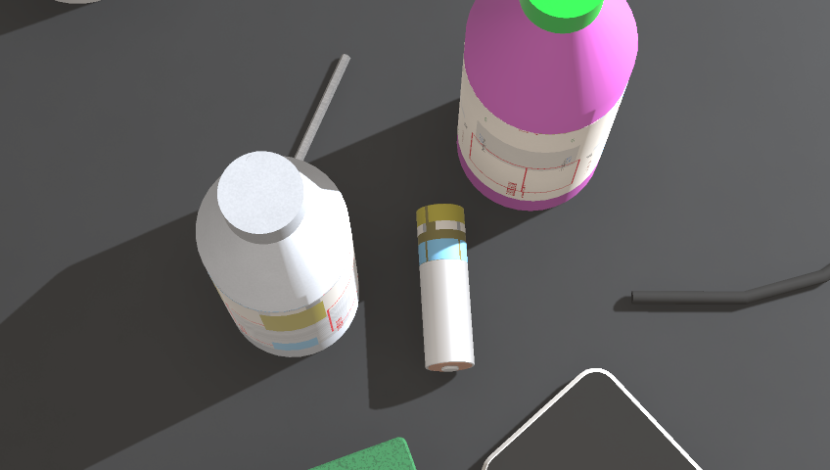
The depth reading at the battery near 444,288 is 62 centimeters.
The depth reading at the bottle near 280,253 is 52 centimeters.
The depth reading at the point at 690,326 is 64 centimeters.
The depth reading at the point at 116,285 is 64 centimeters.
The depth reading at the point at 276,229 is 50 centimeters.
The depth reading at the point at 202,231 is 54 centimeters.
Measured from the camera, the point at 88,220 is 65 centimeters away.
